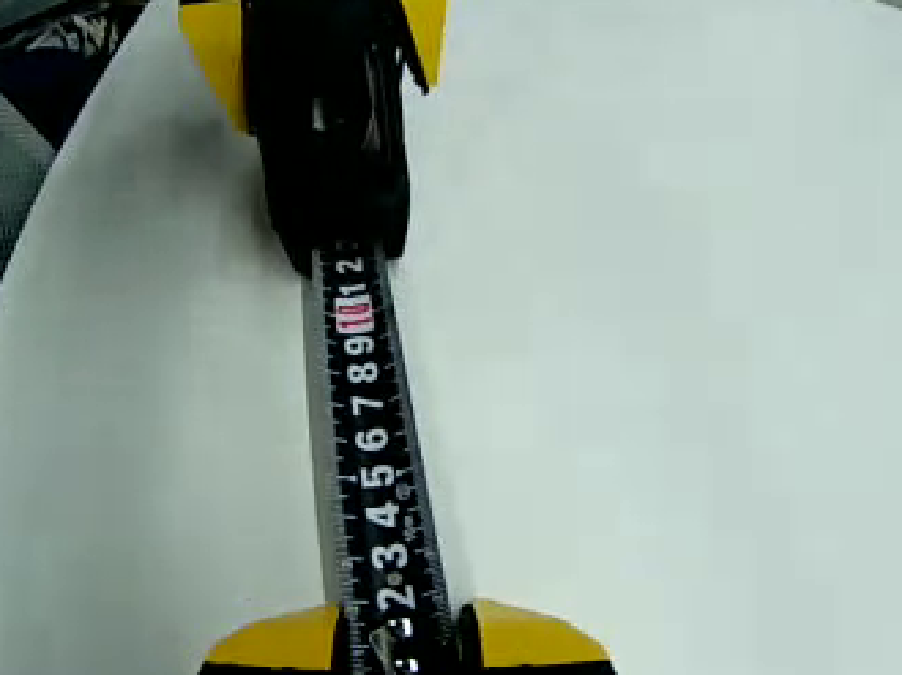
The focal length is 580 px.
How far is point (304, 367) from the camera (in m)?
0.168
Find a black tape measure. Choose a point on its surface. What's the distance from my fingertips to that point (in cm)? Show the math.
Where the fingertips would meet: at (425, 601), depth ≈ 12.5 cm
Black tape measure: at (397, 610), depth ≈ 11.2 cm
Ahead = object depth − fingertip depth = 11.2 − 12.5 = -1.3 cm
Right of the fingertips ≈ -0.6 cm
Down from the fingertips ≈ -0.5 cm
Total distance = √(ahead² + right² + down²) = √((-1.3)² + (-0.6)² + (-0.5)²) = 1.5 cm
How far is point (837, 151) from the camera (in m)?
0.239
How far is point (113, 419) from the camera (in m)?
0.159
